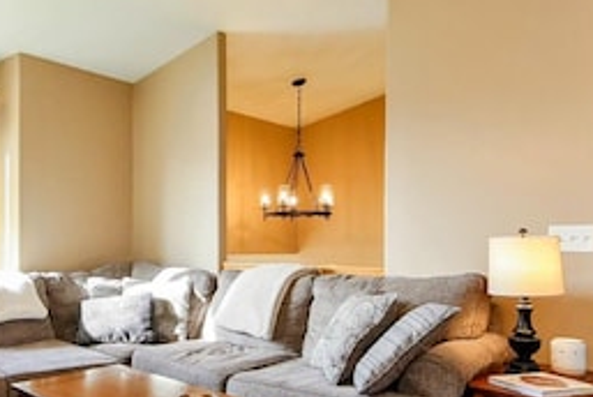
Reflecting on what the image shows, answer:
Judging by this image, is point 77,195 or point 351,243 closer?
point 77,195

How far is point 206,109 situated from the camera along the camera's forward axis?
443 cm

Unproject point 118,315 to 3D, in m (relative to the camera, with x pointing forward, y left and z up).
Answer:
(3.50, 1.21, -0.80)

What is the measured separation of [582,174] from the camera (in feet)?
10.2

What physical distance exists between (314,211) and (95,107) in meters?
3.42

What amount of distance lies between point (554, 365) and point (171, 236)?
2826 mm

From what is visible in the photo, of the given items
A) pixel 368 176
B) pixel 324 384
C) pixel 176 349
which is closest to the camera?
pixel 324 384

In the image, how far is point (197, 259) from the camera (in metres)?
4.37

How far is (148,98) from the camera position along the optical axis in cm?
489

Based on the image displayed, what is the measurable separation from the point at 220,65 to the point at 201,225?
1.28 m

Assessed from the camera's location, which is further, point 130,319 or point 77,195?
point 77,195

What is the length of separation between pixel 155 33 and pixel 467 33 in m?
2.16

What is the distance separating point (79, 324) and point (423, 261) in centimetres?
229

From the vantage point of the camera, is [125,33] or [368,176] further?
[368,176]

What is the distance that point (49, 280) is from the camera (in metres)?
3.65

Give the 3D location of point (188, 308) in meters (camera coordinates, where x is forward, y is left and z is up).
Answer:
(3.72, 0.78, -0.77)

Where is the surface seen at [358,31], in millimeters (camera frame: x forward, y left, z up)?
(5122, -415, 1391)

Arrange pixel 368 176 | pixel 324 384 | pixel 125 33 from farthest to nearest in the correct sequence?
pixel 368 176, pixel 125 33, pixel 324 384

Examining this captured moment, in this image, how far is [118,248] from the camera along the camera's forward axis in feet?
15.5

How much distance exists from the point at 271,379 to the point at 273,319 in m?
0.69

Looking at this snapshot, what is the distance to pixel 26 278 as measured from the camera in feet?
11.3

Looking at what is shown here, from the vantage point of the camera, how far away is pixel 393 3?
373cm

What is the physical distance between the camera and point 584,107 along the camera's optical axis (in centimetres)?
313
